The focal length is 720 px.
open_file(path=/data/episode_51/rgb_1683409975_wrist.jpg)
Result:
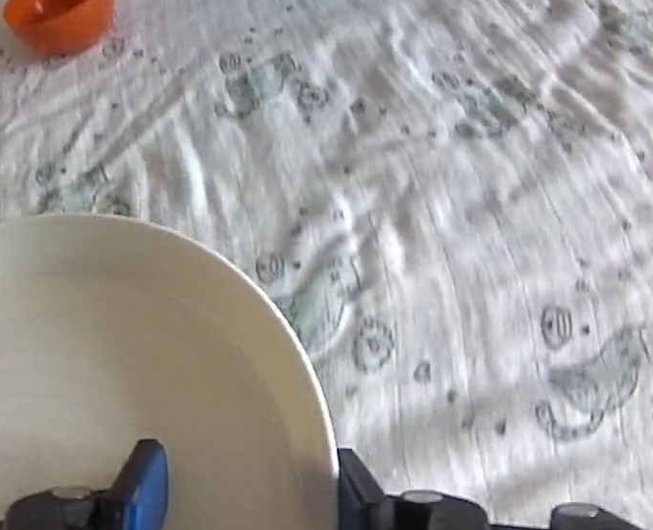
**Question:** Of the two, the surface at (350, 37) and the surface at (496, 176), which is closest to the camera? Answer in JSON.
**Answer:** {"estimate": "surface at (496, 176)"}

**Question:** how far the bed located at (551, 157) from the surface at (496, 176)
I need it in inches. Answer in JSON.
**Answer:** {"estimate_in": 1.0}

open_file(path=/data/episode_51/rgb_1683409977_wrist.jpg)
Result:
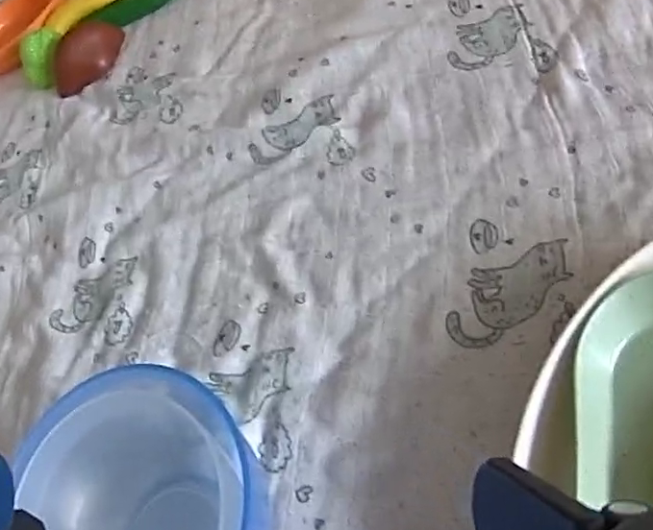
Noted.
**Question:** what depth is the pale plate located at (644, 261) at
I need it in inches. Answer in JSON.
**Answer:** {"estimate_in": 8.4}

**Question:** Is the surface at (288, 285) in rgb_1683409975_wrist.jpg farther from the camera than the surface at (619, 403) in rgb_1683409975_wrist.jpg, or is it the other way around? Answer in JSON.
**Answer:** {"estimate": "surface at (288, 285) in rgb_1683409975_wrist.jpg"}

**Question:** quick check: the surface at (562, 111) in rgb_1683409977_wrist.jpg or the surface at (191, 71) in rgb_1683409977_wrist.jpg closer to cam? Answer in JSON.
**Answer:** {"estimate": "surface at (562, 111) in rgb_1683409977_wrist.jpg"}

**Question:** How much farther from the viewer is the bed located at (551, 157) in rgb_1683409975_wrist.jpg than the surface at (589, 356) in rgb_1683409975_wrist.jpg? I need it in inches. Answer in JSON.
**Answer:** {"estimate_in": 2.0}

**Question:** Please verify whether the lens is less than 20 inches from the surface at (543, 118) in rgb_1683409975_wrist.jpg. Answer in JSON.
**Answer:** {"estimate": true}

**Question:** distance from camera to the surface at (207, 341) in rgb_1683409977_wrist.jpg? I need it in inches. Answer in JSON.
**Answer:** {"estimate_in": 11.1}

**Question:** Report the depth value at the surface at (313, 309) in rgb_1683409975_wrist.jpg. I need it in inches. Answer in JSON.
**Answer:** {"estimate_in": 9.5}

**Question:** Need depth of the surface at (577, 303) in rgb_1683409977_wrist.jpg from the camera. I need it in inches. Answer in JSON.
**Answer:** {"estimate_in": 9.2}

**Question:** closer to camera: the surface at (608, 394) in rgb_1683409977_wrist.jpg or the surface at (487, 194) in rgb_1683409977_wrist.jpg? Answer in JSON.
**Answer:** {"estimate": "surface at (608, 394) in rgb_1683409977_wrist.jpg"}

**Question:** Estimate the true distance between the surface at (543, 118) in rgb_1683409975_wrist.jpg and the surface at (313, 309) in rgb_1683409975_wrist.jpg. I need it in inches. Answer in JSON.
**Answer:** {"estimate_in": 5.1}

